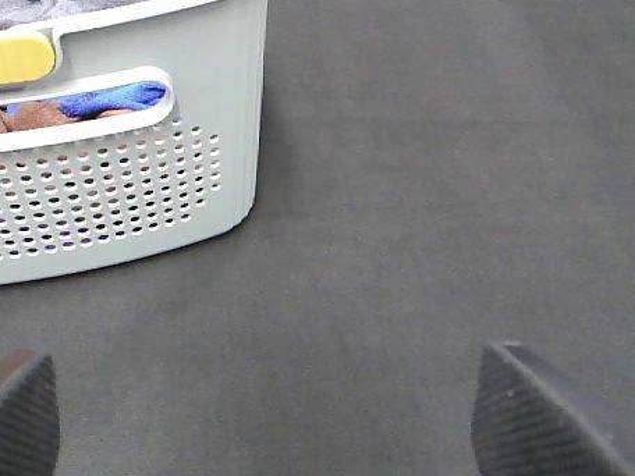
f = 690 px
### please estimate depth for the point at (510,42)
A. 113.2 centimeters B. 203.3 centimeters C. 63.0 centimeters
C

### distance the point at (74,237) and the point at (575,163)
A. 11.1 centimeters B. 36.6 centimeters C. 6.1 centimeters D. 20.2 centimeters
B

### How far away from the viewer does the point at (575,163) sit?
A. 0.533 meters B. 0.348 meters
A

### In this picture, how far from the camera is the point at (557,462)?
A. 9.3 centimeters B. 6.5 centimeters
A

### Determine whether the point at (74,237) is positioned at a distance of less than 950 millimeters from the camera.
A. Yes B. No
A

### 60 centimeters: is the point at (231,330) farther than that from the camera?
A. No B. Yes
A

